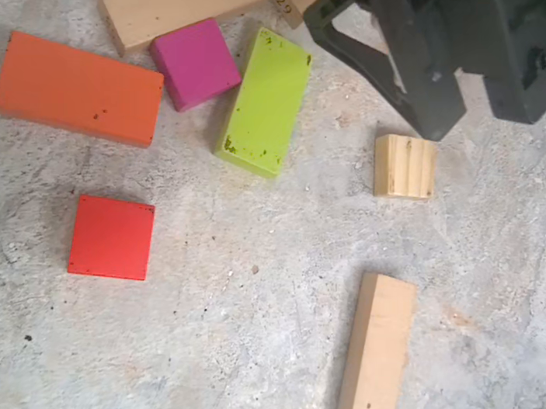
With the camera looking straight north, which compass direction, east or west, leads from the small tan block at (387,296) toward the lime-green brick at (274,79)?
west
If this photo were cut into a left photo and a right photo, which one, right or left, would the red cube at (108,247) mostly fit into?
left
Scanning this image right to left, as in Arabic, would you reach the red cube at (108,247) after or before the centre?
after
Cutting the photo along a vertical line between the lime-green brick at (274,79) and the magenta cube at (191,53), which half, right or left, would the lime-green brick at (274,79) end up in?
right
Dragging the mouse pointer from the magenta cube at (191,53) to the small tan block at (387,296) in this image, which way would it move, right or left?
right
